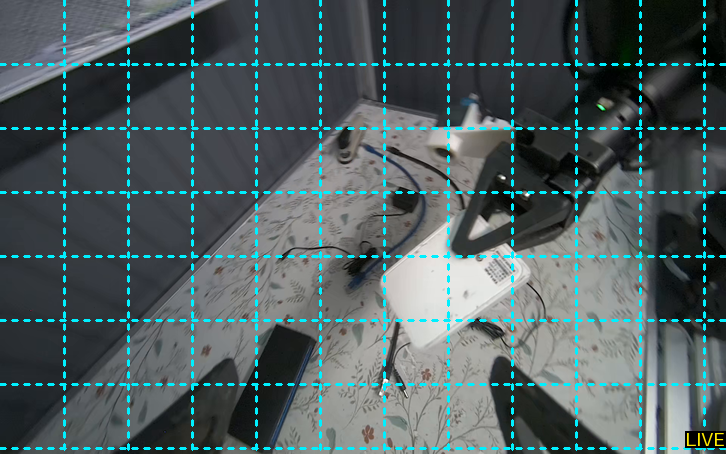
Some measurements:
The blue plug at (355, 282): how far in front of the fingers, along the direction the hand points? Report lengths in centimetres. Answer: 30.3
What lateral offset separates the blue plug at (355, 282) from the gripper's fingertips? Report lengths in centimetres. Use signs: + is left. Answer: 0.8
